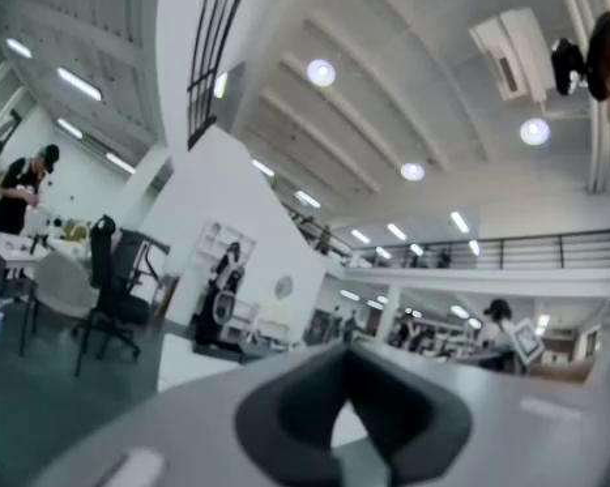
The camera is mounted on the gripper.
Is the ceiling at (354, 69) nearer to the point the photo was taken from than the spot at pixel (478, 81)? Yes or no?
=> No
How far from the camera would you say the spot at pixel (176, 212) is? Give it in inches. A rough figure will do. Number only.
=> 135
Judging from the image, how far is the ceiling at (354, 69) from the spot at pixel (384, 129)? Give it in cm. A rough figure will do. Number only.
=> 194
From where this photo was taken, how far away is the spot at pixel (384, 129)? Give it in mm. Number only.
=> 5044
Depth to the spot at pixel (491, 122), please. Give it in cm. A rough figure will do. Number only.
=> 285
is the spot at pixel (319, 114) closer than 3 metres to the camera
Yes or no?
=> No
